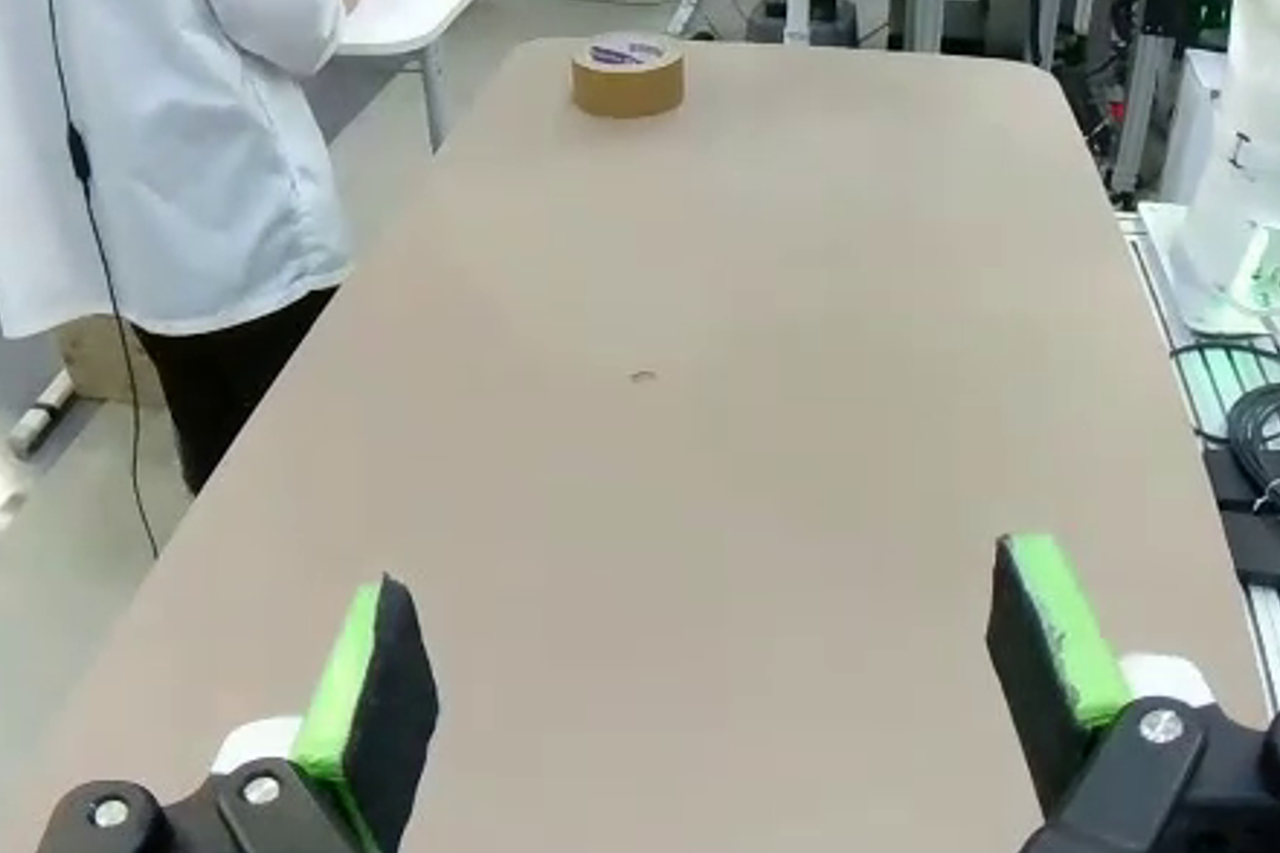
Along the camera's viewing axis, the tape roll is 946 mm out.
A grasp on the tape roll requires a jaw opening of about 104 mm.
